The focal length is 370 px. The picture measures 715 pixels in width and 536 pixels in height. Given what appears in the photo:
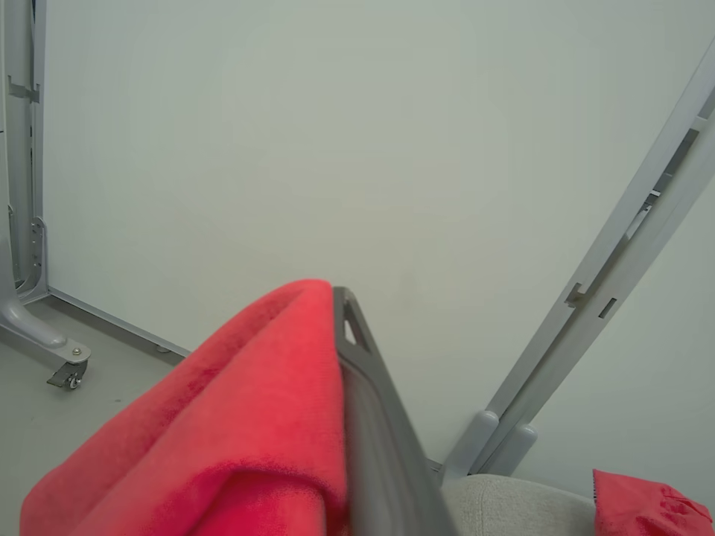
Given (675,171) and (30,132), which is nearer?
(675,171)

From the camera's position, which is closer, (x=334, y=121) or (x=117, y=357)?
(x=334, y=121)

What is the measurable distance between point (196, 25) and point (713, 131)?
0.740 meters

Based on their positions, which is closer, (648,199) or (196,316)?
(648,199)

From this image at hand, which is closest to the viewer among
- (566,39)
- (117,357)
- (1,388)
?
(566,39)

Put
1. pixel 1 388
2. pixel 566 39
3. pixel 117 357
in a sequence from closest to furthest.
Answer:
pixel 566 39, pixel 1 388, pixel 117 357

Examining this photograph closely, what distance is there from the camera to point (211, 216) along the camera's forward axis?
0.663 m

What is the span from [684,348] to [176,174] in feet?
2.938

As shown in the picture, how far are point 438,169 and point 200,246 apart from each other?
45.3cm

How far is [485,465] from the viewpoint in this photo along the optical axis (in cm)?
69.8

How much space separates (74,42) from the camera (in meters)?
0.605

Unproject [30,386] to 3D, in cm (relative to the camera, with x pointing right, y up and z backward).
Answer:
(-65.8, -23.7, -63.2)

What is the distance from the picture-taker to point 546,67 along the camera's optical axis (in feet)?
1.675

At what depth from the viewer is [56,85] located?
638 millimetres

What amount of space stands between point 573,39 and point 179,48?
0.572 m

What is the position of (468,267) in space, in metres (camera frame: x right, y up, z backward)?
(0.179, 0.000, -0.610)

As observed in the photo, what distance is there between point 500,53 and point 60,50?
29.24 inches

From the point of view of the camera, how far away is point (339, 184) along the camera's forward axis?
1.990 ft

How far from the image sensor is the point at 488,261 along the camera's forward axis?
1.976 feet

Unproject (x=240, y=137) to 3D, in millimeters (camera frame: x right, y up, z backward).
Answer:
(-197, 222, -610)

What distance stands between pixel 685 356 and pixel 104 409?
1.032 meters

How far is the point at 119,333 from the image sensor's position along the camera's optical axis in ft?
2.789

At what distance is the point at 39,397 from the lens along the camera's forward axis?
0.620 metres
